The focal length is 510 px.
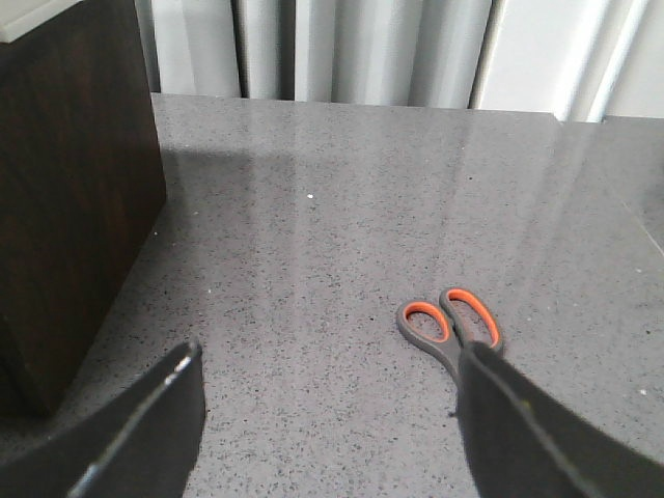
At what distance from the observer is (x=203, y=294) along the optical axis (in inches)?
16.41

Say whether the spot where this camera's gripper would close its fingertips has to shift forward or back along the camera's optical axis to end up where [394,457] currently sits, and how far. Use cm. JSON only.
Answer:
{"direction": "forward", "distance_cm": 20.0}

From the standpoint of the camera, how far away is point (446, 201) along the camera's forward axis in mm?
546

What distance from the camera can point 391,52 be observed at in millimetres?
699

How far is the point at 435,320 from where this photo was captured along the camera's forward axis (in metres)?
0.406

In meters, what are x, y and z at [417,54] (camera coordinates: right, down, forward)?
(0.116, -0.260, 0.723)

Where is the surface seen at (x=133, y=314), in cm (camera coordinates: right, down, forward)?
(-15.7, 5.9, 39.5)

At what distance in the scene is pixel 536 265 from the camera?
0.471m

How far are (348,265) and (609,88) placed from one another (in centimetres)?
49.3

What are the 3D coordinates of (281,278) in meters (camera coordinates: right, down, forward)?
(-0.047, 0.035, 0.437)

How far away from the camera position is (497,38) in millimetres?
679

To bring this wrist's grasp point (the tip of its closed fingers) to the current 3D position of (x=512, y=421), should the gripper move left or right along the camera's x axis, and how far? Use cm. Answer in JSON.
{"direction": "right", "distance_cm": 2.9}

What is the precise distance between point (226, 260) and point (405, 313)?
0.164m

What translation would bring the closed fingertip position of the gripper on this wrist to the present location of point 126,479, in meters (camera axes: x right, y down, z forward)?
(-0.031, 0.003, -0.043)

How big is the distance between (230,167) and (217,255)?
0.155m

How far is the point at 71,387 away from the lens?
1.119 ft

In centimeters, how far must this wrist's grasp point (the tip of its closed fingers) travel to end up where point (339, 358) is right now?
26.3

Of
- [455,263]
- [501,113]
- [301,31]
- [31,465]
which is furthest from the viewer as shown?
[501,113]

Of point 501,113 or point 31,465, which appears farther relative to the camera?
point 501,113

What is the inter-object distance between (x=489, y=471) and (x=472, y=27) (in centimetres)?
68.2

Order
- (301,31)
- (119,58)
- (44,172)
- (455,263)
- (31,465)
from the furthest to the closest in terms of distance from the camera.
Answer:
(301,31)
(455,263)
(119,58)
(44,172)
(31,465)

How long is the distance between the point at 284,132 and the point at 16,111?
16.03 inches

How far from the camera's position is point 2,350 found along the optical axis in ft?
0.911

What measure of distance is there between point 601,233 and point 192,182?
1.401 feet

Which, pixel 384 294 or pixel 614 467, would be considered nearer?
pixel 614 467

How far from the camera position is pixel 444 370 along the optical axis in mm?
371

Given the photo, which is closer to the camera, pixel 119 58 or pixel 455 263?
pixel 119 58
